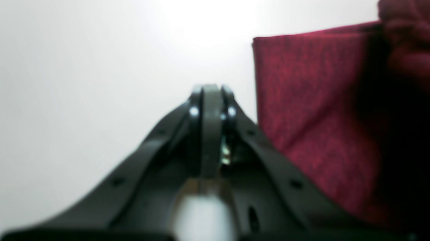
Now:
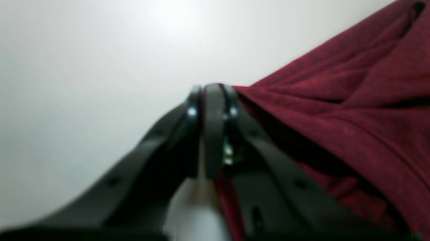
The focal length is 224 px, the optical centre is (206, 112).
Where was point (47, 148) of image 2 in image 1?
[8, 81]
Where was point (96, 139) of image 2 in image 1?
[67, 82]
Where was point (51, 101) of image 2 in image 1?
[22, 24]
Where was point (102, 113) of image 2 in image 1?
[80, 50]
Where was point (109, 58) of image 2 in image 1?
out of view
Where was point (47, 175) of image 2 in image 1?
[3, 114]
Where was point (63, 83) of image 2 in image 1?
[39, 4]
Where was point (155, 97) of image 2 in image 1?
[148, 42]
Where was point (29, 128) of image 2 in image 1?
out of view
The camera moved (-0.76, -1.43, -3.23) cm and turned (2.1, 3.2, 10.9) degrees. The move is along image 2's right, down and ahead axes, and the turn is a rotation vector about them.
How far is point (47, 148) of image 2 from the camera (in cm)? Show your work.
Match in image 1: (8, 81)
Lens distortion: small
Corrected for the turn = (8, 81) rotated by (-2.1, -3.2, -10.9) degrees = (-17, 129)
Parallax in x = -17 − 47 = -64 px
Pixels from centre = -17 − 206 = -223 px
Depth = (focal length × move right − pixels from centre × move ahead) ÷ parallax = (224 × (-0.76) − (-223) × (-3.23)) ÷ (-64) = (-170.24 − 720.29) ÷ (-64) = -890.53 ÷ (-64) = 13.9 cm
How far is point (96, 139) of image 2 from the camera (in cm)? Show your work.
Match in image 1: (67, 82)
Lens distortion: small
Corrected for the turn = (67, 82) rotated by (-2.1, -3.2, -10.9) degrees = (47, 118)
Parallax in x = 47 − 96 = -49 px
Pixels from centre = 47 − 206 = -159 px
Depth = (focal length × move right − pixels from centre × move ahead) ÷ parallax = (224 × (-0.76) − (-159) × (-3.23)) ÷ (-49) = (-170.24 − 513.57) ÷ (-49) = -683.81 ÷ (-49) = 14.0 cm
